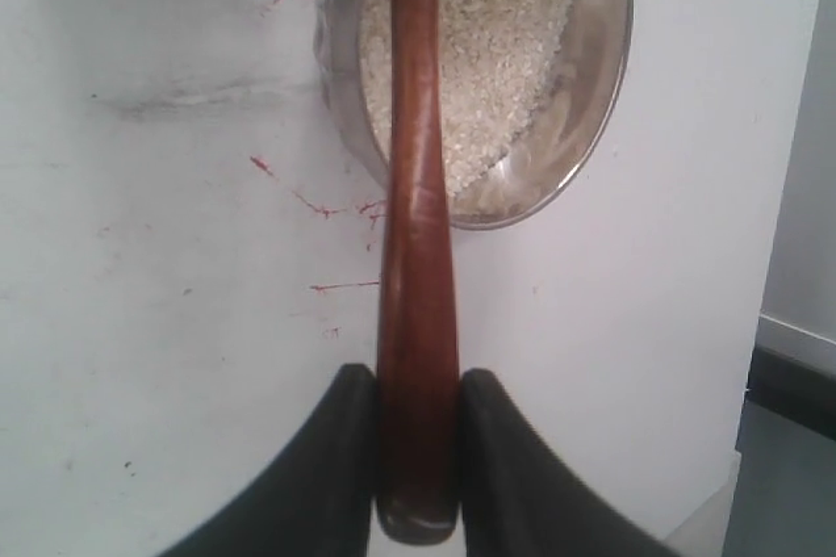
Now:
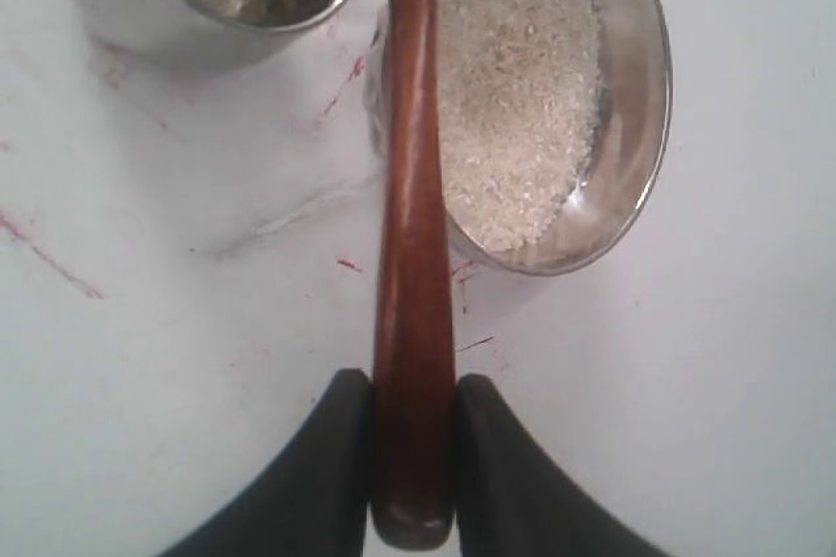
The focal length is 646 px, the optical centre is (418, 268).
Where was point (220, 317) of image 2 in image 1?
[108, 178]
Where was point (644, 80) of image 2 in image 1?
[598, 68]
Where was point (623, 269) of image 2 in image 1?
[532, 253]
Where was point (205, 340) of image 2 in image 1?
[86, 198]
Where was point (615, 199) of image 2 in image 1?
[540, 174]
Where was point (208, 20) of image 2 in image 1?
out of view
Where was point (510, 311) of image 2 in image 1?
hidden
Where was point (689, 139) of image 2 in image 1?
[626, 148]
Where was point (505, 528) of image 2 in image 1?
on the gripper
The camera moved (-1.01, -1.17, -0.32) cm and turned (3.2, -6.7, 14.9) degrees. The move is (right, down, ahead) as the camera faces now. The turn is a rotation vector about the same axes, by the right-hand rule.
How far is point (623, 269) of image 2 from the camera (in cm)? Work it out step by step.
Same point in image 1: (532, 253)
Lens distortion: small
With the camera's turn undone = (532, 253) rotated by (-3.2, 6.7, -14.9) degrees = (608, 249)
Disparity in y = 249 - 269 = -20 px
Pixels from centre = 249 - 268 = -19 px
Depth = (focal length * move down - pixels from centre * move ahead) / disparity = (646 * (-1.17) - (-19) * (-0.32)) / (-20) = (-755.82 - 6.08) / (-20) = -761.9 / (-20) = 38.1 cm
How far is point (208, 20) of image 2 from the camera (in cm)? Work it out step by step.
Same point in image 1: out of view, so can't triangulate
Depth by eye: about 16.9 cm
